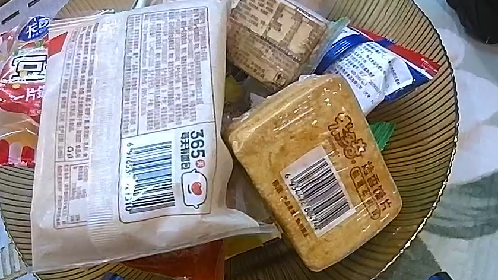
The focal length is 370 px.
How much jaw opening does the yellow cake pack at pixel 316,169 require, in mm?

57 millimetres

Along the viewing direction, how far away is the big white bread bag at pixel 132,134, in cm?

15.1 centimetres

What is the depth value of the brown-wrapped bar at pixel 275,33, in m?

0.188 metres

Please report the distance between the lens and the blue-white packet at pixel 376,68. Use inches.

7.6 inches

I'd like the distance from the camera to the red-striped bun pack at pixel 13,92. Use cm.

16.3 centimetres

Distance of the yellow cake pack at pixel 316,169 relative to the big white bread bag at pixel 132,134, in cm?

8.2 centimetres

